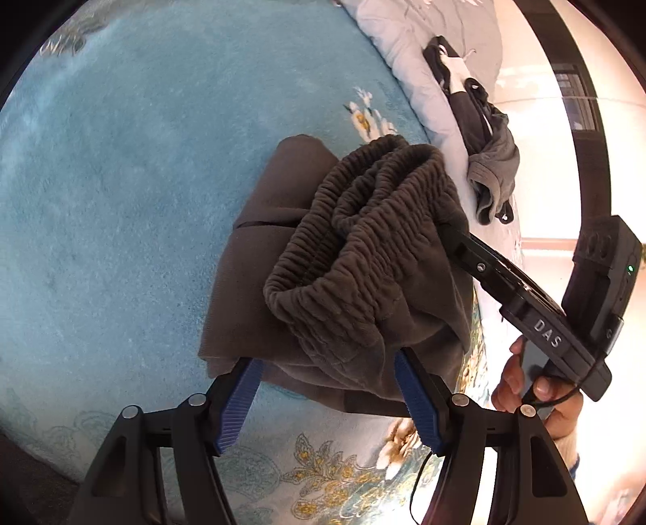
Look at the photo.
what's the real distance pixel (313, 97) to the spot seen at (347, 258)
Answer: 20.6 centimeters
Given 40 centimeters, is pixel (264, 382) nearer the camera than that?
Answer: Yes
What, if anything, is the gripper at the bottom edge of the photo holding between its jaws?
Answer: The gripper is not holding anything between its jaws, which are open in front of the folded garment.
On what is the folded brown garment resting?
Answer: It is resting on a blue bed covering with a floral pattern.
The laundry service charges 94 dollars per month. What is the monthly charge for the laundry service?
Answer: 94 dollars
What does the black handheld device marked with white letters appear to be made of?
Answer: Apparently hard plastic
